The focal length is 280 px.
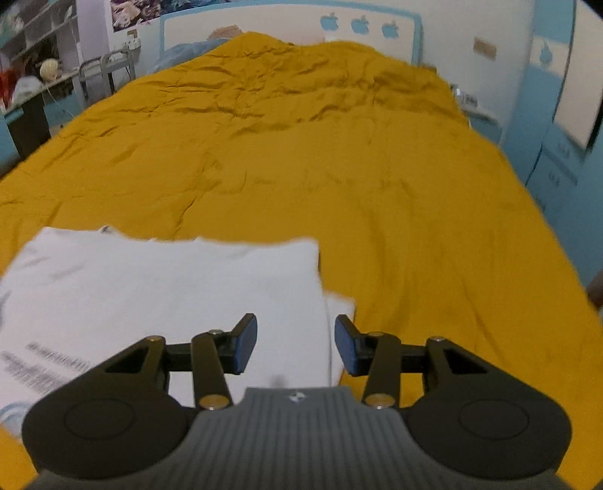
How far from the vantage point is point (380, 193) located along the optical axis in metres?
0.407

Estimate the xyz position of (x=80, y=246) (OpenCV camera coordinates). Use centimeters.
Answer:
(-32.6, -1.3, 32.8)

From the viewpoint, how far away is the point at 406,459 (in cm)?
3.9

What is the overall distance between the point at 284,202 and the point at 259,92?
2.430 ft

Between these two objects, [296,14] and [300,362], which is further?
[296,14]

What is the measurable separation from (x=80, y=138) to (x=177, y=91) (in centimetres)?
43.1

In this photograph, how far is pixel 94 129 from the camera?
0.691 metres

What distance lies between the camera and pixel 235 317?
10.45 inches

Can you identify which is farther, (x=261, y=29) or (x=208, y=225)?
(x=261, y=29)

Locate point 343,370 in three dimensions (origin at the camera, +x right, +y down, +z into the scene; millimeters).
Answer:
(40, 100, 227)

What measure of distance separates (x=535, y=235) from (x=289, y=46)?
46.97 inches

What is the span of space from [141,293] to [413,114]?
35.36 inches

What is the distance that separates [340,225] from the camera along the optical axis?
13.96 inches

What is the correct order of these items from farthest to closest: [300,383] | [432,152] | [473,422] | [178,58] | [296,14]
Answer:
[296,14] → [178,58] → [432,152] → [300,383] → [473,422]

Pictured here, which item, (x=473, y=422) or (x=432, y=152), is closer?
(x=473, y=422)

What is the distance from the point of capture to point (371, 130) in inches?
24.15

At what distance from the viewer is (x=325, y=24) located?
1.158 metres

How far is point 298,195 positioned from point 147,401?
37.7cm

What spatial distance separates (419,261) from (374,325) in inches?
4.24

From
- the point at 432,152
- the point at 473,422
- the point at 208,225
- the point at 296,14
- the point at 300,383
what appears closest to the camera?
the point at 473,422

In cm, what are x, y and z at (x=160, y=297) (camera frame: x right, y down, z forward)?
(-15.1, 4.7, 28.2)

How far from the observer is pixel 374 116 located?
706 mm

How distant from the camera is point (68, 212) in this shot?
0.399 meters
